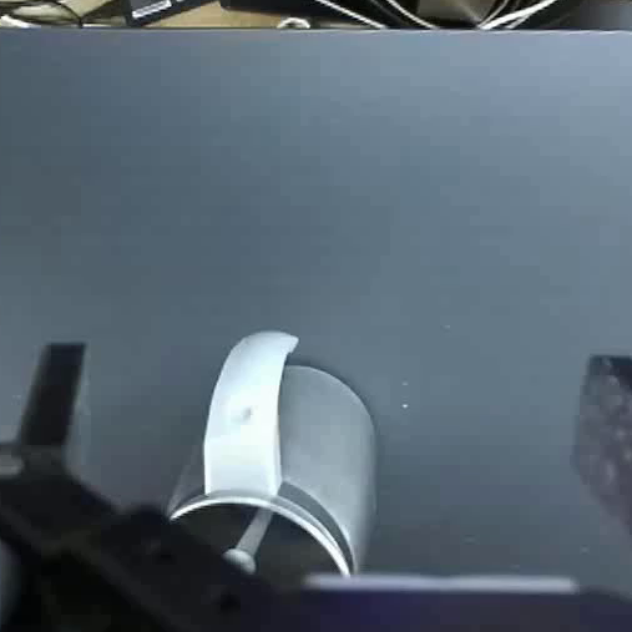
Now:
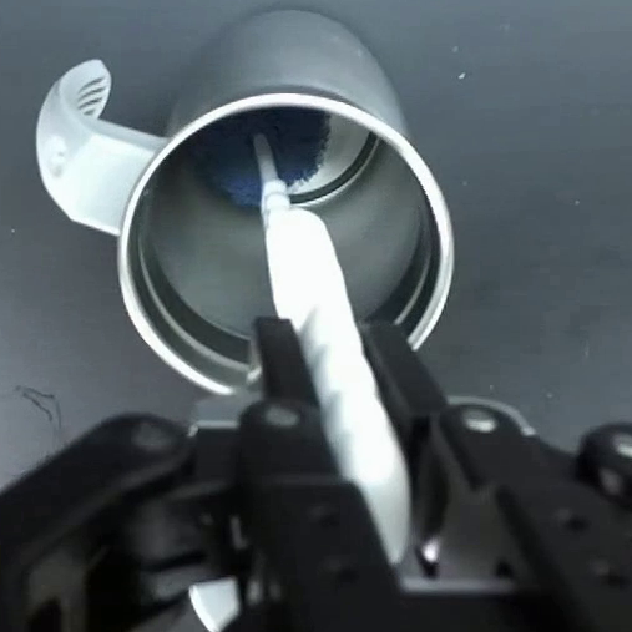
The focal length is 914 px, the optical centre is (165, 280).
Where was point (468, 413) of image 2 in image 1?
on the gripper
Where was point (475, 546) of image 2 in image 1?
on the gripper
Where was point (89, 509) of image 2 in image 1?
on the gripper
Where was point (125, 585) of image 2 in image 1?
on the gripper
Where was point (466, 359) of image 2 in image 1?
out of view
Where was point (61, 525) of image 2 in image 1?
on the gripper
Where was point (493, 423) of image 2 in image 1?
on the gripper
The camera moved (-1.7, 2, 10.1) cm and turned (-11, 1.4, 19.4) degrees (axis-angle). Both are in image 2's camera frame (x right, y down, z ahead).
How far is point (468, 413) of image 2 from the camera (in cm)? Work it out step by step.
Match in image 1: it moves with the camera, so can't triangulate
Depth ≈ 13.0 cm
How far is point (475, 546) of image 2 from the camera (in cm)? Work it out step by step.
Match in image 1: it moves with the camera, so can't triangulate
Depth ≈ 11.0 cm
